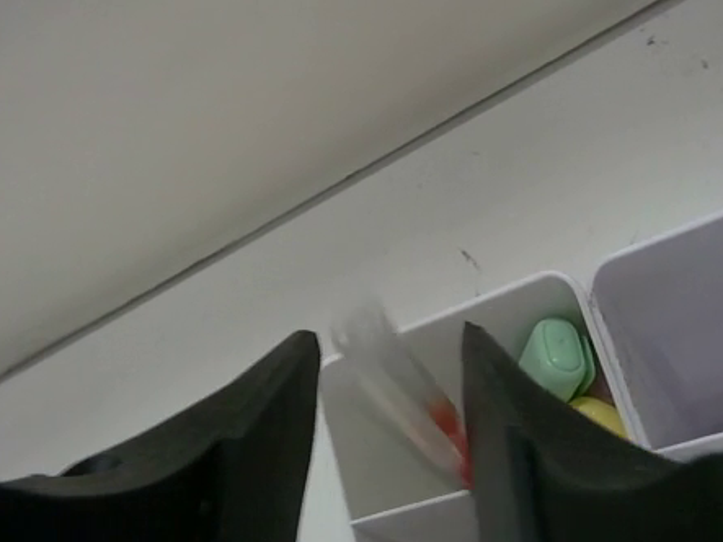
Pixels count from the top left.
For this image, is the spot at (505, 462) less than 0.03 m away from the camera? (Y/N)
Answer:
N
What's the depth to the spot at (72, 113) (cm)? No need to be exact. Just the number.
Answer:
48
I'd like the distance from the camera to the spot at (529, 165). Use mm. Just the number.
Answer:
396
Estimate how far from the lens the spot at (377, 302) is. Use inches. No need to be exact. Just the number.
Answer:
16
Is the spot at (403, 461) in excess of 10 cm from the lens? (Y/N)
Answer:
Y
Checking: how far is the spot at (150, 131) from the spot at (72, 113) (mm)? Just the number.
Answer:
54
